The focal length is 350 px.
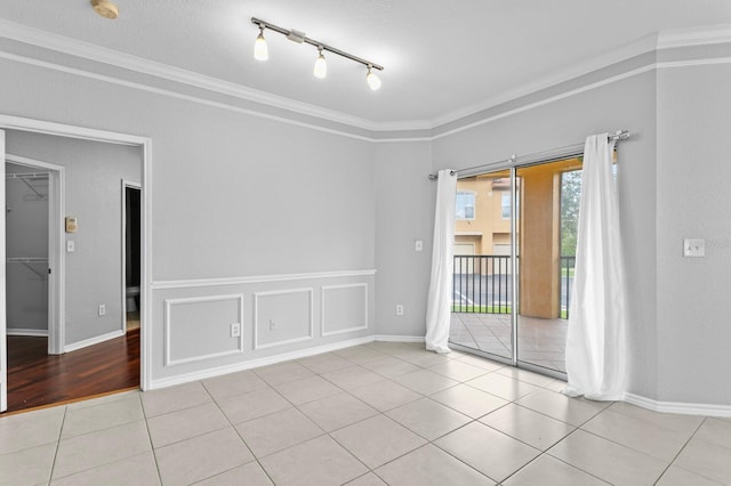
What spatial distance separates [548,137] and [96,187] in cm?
522

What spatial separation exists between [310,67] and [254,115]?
87 centimetres

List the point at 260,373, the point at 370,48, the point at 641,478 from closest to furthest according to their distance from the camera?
the point at 641,478, the point at 370,48, the point at 260,373

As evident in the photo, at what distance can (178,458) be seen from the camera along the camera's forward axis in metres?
2.10

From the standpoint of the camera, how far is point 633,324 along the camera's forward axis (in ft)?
9.19

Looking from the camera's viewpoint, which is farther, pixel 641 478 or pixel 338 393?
pixel 338 393

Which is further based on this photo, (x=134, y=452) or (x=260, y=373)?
(x=260, y=373)

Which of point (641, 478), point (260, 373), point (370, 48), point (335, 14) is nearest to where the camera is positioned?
point (641, 478)

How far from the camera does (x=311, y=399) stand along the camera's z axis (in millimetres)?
2889

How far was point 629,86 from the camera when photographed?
9.18ft

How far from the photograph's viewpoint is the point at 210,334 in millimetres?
3354

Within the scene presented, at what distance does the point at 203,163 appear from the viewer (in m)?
3.32

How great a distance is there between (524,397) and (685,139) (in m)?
2.32

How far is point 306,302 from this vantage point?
4.00m

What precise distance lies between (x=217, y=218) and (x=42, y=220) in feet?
10.4

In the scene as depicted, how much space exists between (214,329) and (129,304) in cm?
415

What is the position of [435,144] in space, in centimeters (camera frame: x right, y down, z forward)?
(88, -124, 445)

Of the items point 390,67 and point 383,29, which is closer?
point 383,29

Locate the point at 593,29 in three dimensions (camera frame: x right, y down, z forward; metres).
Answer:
(1.64, -1.54, 2.54)

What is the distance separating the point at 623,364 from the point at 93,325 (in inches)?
223

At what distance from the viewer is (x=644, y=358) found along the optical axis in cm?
274

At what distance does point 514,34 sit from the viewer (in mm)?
2611

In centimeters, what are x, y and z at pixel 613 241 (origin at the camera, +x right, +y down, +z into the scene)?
(199, -1, 282)
